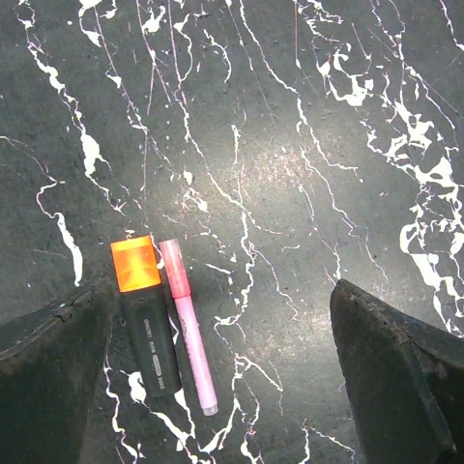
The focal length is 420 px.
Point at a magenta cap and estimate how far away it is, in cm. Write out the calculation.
Pixel: (170, 250)
Opposite edges: (167, 241), (182, 297)
Size in the image = sqrt((182 - 167)^2 + (297 - 241)^2) = 58 px
Real size: about 3.8 cm
Depth = focal length * real size / size in the image = 420 * 3.8 / 58 = 27.5 cm
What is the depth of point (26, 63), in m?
0.283
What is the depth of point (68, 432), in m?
0.108
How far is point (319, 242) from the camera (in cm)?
29.4
